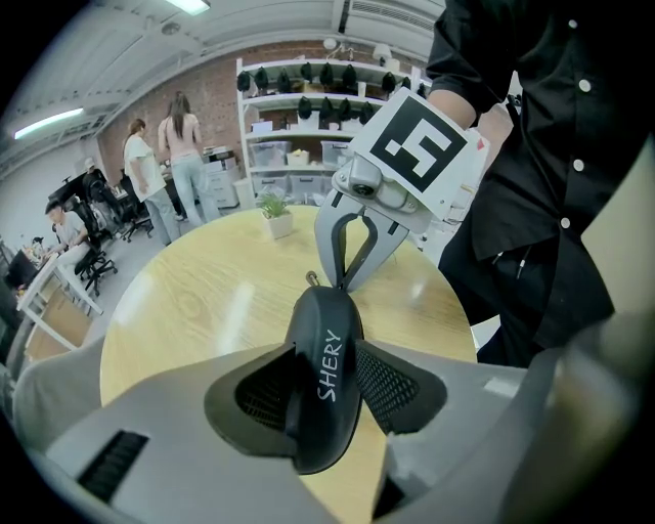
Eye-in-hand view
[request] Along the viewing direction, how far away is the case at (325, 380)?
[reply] 89 mm
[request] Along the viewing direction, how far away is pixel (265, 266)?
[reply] 232 mm
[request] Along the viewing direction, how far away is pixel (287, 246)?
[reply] 270 mm
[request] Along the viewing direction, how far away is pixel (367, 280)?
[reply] 221 mm
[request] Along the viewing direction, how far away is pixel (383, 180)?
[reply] 121 mm
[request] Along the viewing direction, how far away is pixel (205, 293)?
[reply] 188 mm
